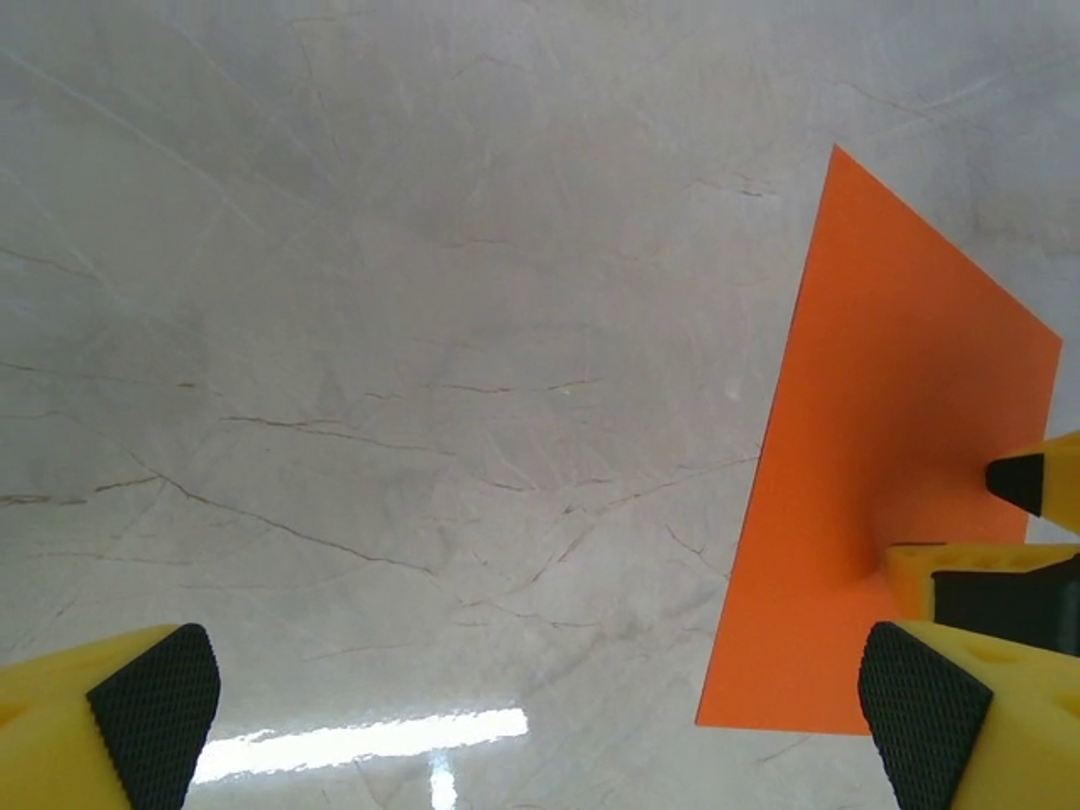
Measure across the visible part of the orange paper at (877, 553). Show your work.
Real size ≈ 18.9 cm
Edges: (835, 732), (951, 246)
Apparent size = sqrt((951 - 835)^2 + (732 - 246)^2) = 500 px
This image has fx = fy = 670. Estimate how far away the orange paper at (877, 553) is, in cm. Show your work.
Depth = focal length * real size / apparent size = 670 * 18.9 / 500 = 25.3 cm
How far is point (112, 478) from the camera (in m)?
0.12
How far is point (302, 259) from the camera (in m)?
0.13
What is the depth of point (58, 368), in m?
0.11
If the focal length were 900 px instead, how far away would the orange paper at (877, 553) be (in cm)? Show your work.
Depth = focal length * real size / apparent size = 900 * 18.9 / 500 = 34.0 cm
